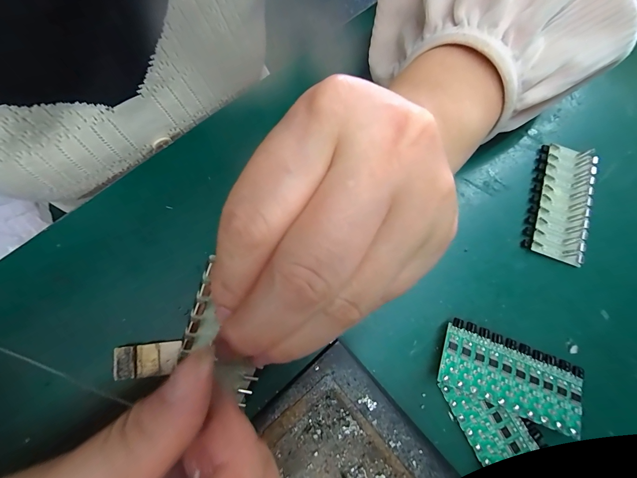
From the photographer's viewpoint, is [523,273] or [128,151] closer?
[523,273]

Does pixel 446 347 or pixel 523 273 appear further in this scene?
pixel 523 273

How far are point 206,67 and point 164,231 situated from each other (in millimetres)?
125

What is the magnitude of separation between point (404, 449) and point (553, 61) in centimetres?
20.7

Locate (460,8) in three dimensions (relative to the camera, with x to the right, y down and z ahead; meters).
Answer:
(0.069, -0.111, 0.134)

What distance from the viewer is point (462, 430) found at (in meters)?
0.154

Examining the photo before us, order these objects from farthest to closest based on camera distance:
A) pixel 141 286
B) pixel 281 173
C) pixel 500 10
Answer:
pixel 141 286 → pixel 500 10 → pixel 281 173

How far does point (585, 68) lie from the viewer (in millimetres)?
138

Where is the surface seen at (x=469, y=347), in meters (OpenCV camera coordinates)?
(0.085, 0.061, 0.156)

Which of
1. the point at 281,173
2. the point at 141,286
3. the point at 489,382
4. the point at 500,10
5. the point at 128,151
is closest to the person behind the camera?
the point at 281,173

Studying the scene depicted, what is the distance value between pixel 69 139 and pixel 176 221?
9.1 centimetres

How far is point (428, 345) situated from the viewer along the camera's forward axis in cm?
16.6

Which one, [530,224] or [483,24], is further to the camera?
[530,224]

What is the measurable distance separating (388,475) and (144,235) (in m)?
0.202

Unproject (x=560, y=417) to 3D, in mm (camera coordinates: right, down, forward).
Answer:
(131, 97, 150)

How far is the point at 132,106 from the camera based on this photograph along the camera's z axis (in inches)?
7.65

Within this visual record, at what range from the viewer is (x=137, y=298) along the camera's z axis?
17.5cm

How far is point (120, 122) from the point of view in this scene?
0.645 ft

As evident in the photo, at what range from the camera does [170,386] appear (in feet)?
0.264

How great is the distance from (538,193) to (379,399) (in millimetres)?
167

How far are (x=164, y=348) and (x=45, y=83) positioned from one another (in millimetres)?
169

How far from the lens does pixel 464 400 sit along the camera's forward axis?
15.6 centimetres

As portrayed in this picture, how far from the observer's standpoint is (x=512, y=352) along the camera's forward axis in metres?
0.158
